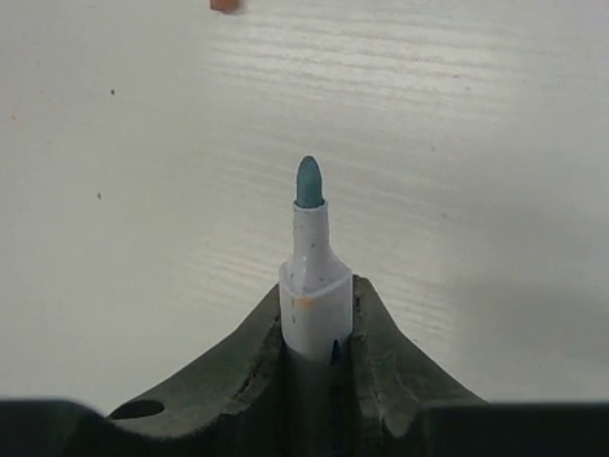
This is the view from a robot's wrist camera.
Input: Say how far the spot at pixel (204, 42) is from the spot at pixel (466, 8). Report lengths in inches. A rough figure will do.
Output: 4 inches
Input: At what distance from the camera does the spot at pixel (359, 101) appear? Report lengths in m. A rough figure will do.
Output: 0.21 meters
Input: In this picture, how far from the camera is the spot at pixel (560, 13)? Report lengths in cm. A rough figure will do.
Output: 18 centimeters
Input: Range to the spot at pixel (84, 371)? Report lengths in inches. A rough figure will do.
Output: 11 inches
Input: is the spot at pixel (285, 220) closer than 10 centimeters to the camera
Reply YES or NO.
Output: NO
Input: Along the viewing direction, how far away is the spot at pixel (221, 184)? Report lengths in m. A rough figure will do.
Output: 0.24 meters
